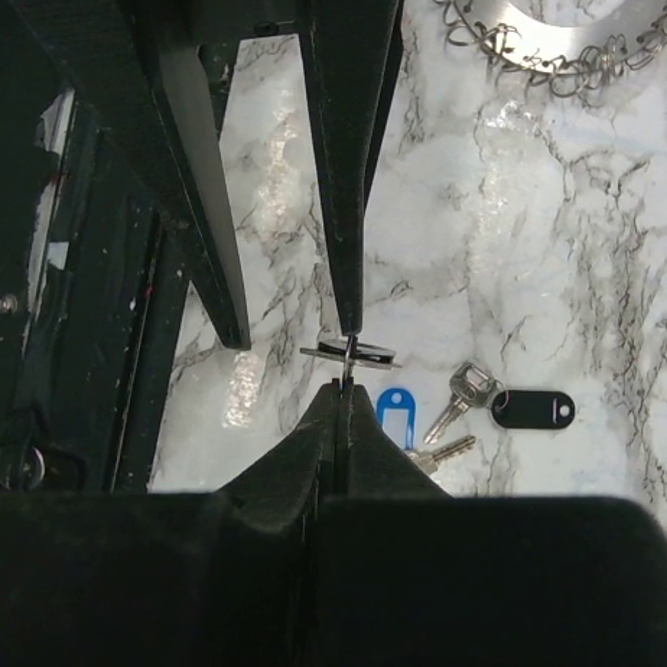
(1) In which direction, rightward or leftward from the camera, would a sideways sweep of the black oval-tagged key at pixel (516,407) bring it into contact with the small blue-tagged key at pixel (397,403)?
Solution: leftward
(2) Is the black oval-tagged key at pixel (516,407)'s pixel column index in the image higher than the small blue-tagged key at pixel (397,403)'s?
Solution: yes
